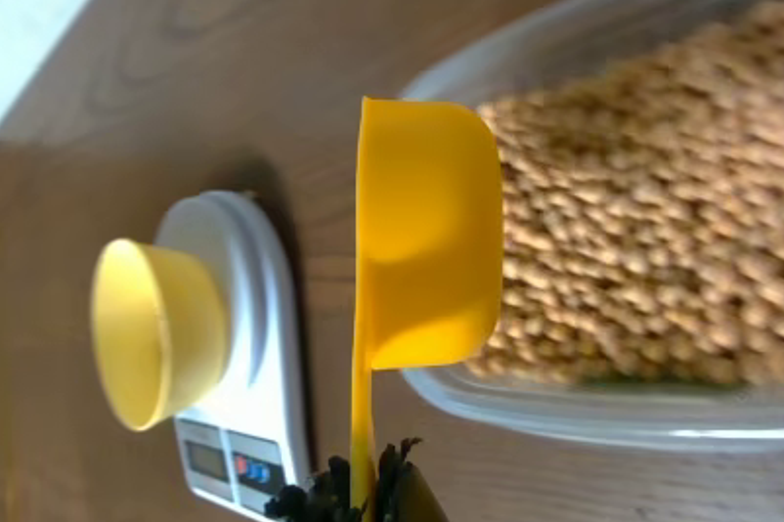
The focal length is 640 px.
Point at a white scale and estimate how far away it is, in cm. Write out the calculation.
Pixel: (241, 427)
Endpoints: (216, 193), (251, 518)
Apparent span = sqrt((251 - 216)^2 + (518 - 193)^2) = 327 px
Actual span: about 21.7 cm
Depth = focal length * actual span / apparent span = 640 * 21.7 / 327 = 42.5 cm
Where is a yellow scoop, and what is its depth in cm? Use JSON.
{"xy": [427, 167], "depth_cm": 13.3}
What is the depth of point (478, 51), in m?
0.194
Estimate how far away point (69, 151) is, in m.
0.725
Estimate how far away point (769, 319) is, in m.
0.155
